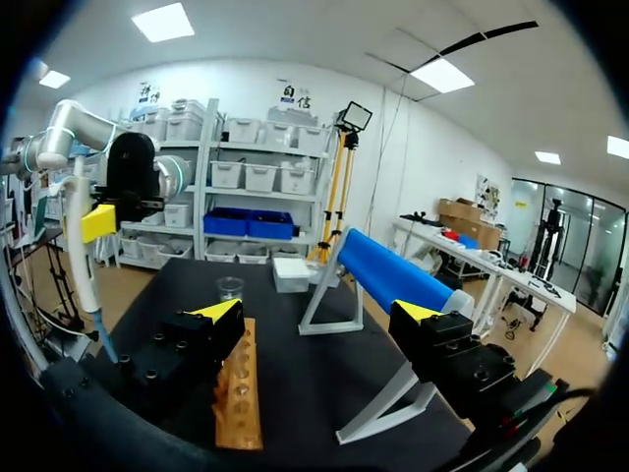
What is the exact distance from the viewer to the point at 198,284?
567 mm

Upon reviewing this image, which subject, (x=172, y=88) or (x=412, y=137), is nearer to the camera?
(x=172, y=88)

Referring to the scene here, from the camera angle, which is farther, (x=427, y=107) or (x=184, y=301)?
(x=427, y=107)

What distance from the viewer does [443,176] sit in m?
2.914

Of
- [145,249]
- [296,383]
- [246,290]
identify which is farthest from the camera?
[145,249]

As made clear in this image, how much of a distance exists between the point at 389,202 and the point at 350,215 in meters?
0.636

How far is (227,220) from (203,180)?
44.2cm

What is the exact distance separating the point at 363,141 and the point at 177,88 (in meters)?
2.530

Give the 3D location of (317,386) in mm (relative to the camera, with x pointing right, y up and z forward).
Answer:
(-1, -289, 302)

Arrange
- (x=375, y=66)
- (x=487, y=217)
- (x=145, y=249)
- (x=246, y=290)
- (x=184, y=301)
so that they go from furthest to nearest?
(x=487, y=217), (x=375, y=66), (x=145, y=249), (x=246, y=290), (x=184, y=301)

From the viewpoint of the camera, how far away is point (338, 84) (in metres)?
2.172

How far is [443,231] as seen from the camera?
1973 millimetres

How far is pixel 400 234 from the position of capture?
2.895m

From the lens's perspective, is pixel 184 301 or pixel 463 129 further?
pixel 463 129

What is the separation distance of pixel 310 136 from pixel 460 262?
2762mm

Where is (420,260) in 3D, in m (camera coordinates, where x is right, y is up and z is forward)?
(1.487, -0.443, 2.763)

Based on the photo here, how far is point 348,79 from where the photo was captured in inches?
85.78

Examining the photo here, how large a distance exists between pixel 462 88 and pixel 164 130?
11.100 ft

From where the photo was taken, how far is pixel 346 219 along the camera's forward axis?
2644 mm

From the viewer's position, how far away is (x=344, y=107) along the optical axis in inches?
89.63

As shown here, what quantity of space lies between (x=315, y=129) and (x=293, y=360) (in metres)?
1.843

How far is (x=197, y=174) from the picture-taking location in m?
1.607

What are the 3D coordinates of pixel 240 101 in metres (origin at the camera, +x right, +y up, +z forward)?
(-0.914, 1.493, 1.960)
